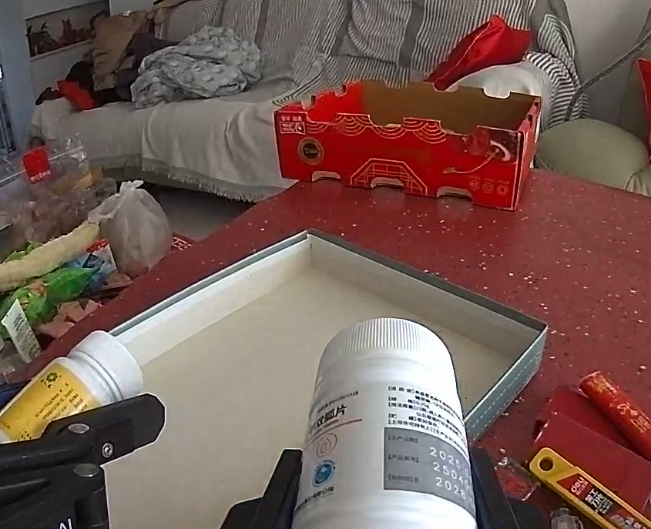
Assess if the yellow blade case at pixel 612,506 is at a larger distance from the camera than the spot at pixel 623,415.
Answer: No
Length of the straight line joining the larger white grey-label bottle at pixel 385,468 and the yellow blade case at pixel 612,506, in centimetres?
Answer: Around 15.8cm
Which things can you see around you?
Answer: White bottles, box lid, red carton, yellow case, plastic bag, sofa, red cushion
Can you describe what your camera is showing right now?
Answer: A black gripper holds a white bottle over a shallow cream-lined box lid on a speckled red table, with a red carton and a covered sofa behind.
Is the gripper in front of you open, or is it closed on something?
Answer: Closed on a white bottle
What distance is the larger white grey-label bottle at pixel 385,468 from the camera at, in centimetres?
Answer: Around 8.2cm
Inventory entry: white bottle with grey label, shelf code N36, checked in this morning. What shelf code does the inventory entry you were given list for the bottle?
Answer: N36
